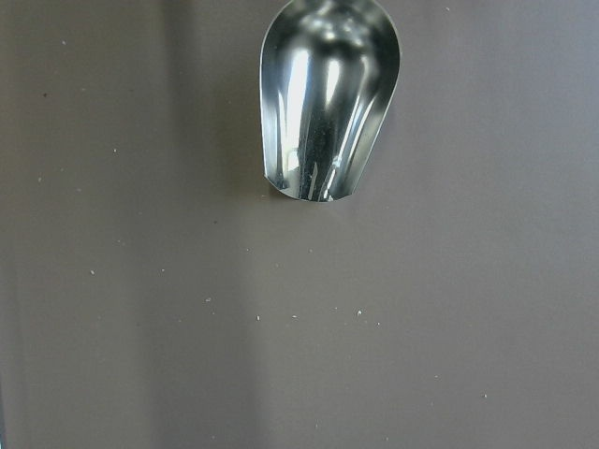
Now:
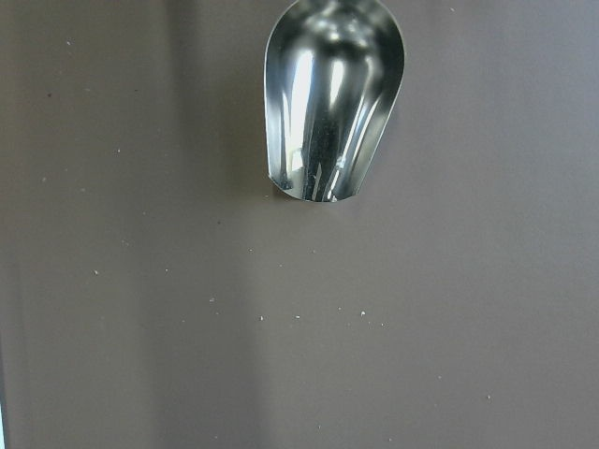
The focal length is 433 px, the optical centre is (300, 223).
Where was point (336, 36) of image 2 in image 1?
[332, 35]
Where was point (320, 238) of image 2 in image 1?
[316, 238]
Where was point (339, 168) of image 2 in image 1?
[335, 168]
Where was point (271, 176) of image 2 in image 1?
[267, 175]
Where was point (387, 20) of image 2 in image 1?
[383, 19]
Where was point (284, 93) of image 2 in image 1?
[280, 92]
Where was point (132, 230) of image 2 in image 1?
[128, 230]
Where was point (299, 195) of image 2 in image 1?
[295, 195]
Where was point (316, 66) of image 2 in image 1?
[312, 66]
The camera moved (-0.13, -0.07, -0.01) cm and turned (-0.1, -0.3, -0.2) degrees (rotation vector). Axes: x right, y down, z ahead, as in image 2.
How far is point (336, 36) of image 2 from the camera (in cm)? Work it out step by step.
Match in image 1: (332, 35)
Lens distortion: small
Without the rotation = (332, 35) rotated by (0.1, 0.3, 0.2) degrees = (335, 34)
Shift in y = 34 - 36 = -2 px, too small to triangulate
Depth by eye ~ 30.3 cm
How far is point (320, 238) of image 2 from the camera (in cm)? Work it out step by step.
Match in image 1: (316, 238)
Lens distortion: small
Without the rotation = (316, 238) rotated by (0.1, 0.3, 0.2) degrees = (318, 237)
Shift in x = 318 - 320 = -2 px, too small to triangulate
Depth by eye ~ 34.0 cm
